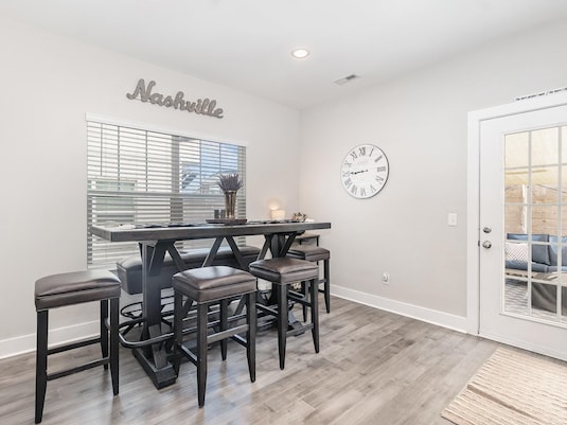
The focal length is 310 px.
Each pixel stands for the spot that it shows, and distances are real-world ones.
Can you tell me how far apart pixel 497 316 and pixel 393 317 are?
971 millimetres

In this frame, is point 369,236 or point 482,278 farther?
point 369,236

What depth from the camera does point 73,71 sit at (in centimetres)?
275

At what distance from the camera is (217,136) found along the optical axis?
148 inches

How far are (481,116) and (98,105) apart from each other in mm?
3634

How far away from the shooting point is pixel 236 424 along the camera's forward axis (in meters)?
1.69

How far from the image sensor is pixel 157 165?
10.8ft

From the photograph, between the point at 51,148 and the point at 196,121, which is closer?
the point at 51,148

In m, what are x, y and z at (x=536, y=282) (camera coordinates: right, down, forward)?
(2.18, 0.60, 2.66)

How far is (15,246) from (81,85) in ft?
4.99

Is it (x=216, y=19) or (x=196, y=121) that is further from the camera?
(x=196, y=121)

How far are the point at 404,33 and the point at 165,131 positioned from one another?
8.23 ft

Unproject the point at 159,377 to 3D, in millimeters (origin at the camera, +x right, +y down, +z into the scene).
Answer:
(-825, 1099, 2029)

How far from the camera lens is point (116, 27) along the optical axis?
2.56 meters

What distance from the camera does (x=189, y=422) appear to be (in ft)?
5.58

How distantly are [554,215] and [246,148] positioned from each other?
10.7 feet

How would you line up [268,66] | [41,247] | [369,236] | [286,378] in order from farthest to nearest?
[369,236], [268,66], [41,247], [286,378]

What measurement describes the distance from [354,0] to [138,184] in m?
2.56

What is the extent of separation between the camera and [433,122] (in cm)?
327

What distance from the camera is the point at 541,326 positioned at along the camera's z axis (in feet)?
8.58

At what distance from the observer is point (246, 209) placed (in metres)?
4.06

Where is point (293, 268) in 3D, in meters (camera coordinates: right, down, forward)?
(0.07, 0.43, 2.33)

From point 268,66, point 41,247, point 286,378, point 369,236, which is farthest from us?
point 369,236
